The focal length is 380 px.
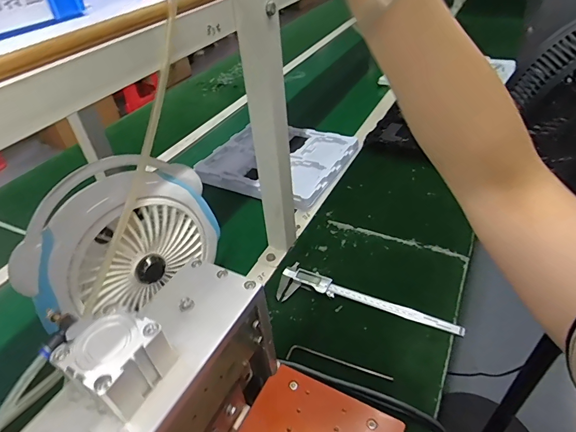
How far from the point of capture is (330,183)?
0.828 meters

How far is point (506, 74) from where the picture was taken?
1.205 metres

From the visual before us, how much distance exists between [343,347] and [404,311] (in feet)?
0.363

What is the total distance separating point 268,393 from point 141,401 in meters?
0.169

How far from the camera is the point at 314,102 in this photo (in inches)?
37.06

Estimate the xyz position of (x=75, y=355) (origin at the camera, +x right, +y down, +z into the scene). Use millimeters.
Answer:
(-136, 89, 242)

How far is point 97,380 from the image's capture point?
0.747ft

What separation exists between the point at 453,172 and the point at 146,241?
36.8 cm

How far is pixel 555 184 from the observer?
0.290m

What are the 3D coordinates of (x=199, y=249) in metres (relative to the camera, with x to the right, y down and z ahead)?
(-0.130, 0.050, 0.558)

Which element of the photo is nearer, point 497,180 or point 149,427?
point 149,427

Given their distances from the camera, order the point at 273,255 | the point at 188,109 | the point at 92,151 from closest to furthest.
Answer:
the point at 273,255 < the point at 92,151 < the point at 188,109

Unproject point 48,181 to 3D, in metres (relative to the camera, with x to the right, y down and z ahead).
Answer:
(-0.652, -0.095, 1.034)

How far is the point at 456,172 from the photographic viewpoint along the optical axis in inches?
12.21

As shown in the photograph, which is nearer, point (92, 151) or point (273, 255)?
point (273, 255)

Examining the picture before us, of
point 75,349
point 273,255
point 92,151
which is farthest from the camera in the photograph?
point 92,151

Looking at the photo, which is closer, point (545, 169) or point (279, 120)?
point (545, 169)

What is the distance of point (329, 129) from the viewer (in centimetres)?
97.8

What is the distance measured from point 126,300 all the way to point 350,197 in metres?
0.509

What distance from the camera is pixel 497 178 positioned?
29.7cm

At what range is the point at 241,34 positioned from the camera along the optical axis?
18.58 inches

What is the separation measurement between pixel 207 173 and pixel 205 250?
0.347m

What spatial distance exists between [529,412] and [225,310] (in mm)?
1133
